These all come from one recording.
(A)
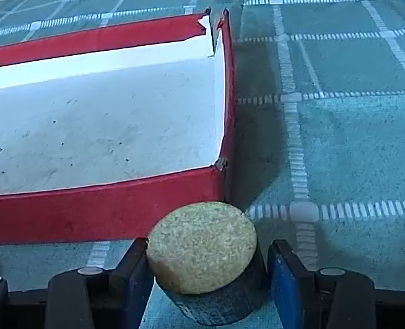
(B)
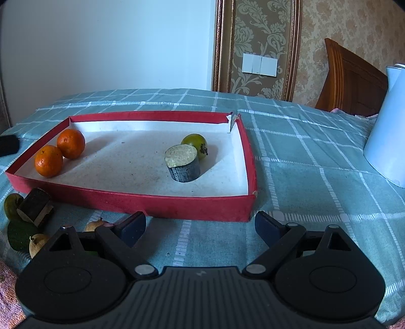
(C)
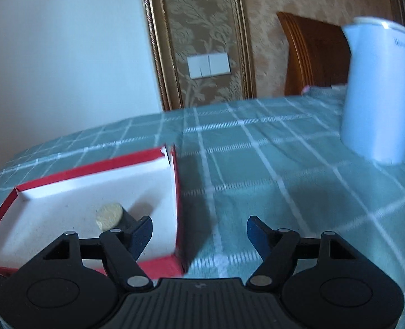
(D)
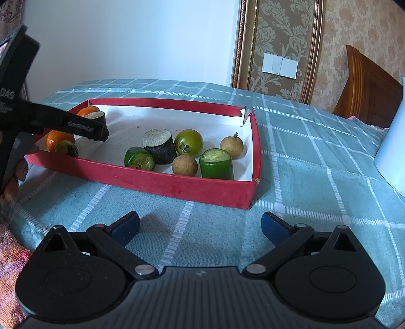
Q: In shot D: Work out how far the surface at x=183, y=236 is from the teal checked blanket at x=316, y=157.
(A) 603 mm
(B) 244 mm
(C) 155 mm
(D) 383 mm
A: (B)
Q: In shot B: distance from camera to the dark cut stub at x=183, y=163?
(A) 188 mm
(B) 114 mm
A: (A)
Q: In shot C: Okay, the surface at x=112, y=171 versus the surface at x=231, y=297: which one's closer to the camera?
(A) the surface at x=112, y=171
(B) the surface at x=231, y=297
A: (B)
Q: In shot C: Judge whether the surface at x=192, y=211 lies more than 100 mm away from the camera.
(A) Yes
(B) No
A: (A)
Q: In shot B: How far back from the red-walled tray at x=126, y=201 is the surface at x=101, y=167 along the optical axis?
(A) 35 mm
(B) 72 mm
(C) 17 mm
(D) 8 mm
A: (B)
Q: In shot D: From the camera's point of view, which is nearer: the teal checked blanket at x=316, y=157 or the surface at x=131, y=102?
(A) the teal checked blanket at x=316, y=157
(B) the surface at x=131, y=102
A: (A)
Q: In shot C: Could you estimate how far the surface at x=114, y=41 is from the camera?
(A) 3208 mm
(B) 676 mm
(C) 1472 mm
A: (B)
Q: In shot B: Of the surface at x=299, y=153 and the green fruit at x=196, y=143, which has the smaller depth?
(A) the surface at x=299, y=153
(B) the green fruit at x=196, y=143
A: (B)
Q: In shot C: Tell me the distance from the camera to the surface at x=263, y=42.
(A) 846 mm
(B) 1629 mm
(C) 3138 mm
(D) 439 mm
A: (A)
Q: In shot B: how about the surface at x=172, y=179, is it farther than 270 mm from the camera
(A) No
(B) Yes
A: (A)
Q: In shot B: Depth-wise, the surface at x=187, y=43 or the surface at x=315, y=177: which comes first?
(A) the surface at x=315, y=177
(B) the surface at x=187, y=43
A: (A)
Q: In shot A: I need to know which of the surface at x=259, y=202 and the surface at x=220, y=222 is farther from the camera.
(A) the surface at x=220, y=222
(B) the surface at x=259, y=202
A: (B)
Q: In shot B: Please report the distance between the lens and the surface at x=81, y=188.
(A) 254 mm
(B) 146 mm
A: (B)
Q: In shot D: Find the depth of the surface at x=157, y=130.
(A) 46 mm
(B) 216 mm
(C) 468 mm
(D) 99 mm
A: (B)
